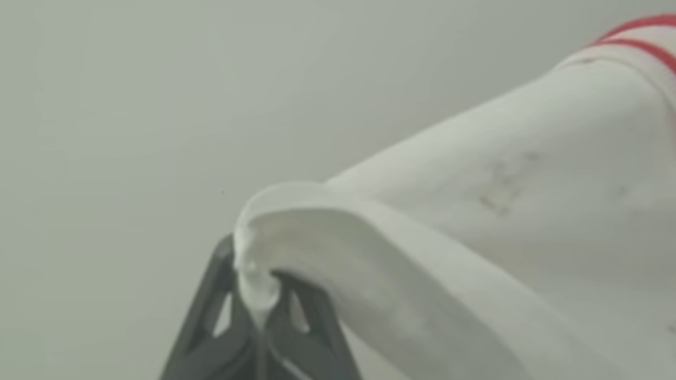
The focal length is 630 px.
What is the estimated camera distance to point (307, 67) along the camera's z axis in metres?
0.462

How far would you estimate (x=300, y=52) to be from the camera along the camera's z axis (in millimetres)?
461

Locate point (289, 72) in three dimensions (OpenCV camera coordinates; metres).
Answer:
(-0.036, -0.085, 0.460)

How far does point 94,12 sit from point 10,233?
170mm

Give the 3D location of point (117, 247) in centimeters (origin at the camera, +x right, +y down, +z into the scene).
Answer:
(-15.9, 4.2, 44.3)

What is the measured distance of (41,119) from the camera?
0.436m

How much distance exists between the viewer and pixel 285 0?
0.458m

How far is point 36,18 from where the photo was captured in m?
0.432

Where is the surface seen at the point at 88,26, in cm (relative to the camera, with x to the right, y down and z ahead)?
(-17.8, -11.7, 43.9)

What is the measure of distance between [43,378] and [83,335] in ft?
0.156

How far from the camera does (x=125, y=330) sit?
0.448 m

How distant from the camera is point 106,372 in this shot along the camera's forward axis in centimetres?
45.1

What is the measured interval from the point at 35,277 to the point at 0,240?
3.6cm

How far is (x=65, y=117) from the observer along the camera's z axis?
1.438ft

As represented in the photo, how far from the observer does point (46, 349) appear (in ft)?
1.467
